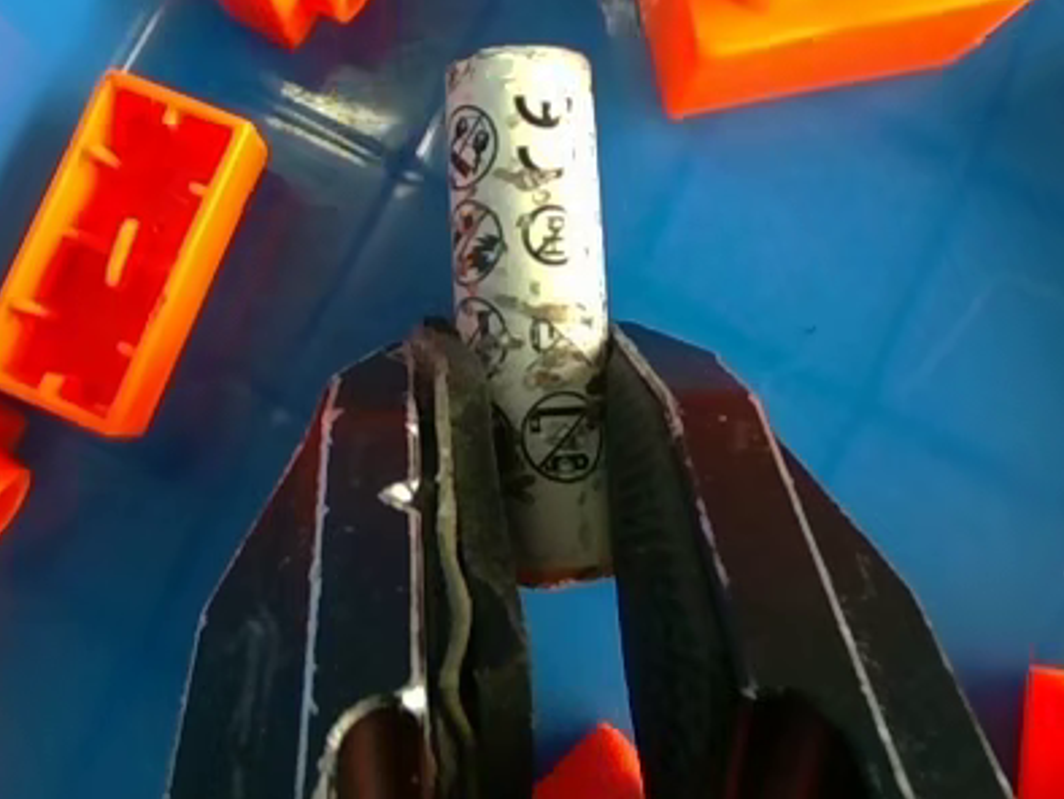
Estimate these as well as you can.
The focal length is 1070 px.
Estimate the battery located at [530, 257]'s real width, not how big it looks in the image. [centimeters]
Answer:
approximately 1.3 centimeters
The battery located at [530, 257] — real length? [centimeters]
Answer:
approximately 4.7 centimeters
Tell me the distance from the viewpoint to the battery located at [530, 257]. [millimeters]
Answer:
approximately 94 millimeters
